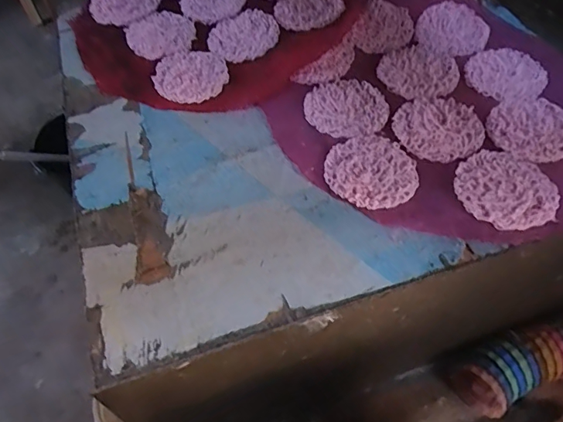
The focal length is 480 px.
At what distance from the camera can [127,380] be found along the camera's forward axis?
12.69 inches

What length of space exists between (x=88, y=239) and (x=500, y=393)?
424 mm

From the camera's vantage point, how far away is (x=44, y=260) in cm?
147.7

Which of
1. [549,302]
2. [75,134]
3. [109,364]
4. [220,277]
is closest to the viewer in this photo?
[109,364]

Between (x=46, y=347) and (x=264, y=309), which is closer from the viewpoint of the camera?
(x=264, y=309)

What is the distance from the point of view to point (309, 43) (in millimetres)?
519

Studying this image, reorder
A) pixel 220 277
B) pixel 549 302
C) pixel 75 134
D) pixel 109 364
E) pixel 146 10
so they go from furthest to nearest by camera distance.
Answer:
pixel 146 10
pixel 549 302
pixel 75 134
pixel 220 277
pixel 109 364

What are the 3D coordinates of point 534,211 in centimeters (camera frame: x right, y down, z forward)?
(20.4, 0.0, 38.7)

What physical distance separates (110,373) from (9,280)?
4.330 feet

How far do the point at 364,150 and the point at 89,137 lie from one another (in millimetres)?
258

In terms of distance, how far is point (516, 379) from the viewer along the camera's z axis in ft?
1.624

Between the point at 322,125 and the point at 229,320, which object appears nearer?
the point at 229,320

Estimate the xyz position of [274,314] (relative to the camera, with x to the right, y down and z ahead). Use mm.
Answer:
(-5, 75, 351)

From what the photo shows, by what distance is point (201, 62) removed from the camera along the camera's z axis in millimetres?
514

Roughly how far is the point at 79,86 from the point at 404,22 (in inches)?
14.12

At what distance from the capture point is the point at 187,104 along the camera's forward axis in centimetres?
49.4

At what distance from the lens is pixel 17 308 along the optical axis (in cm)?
138.9

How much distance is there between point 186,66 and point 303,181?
0.631 feet

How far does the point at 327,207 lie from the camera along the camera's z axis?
41.1cm

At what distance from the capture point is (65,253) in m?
1.488

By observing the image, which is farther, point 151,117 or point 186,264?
point 151,117

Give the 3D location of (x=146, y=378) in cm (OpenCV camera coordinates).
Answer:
(-9.2, 11.4, 32.8)

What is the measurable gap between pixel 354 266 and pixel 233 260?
0.095 metres
